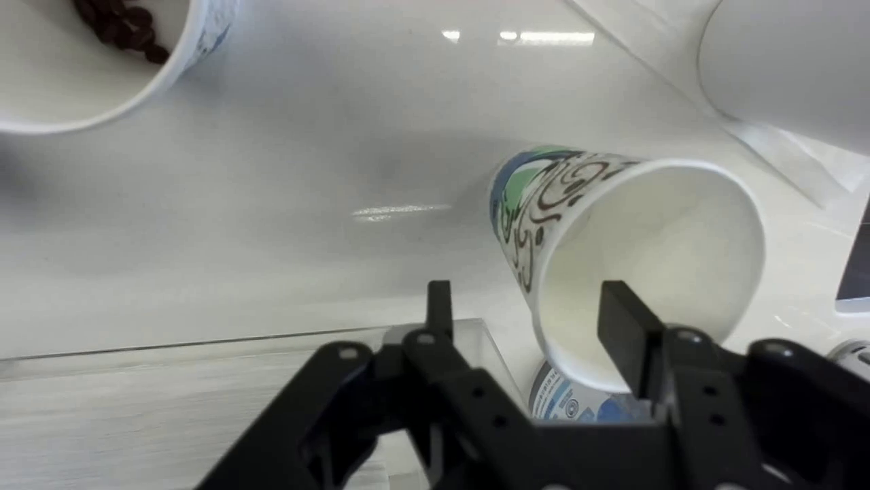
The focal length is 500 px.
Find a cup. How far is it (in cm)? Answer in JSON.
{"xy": [666, 242], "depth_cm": 20.7}
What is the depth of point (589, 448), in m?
0.090
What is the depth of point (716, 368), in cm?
11.0
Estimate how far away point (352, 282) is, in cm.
27.1
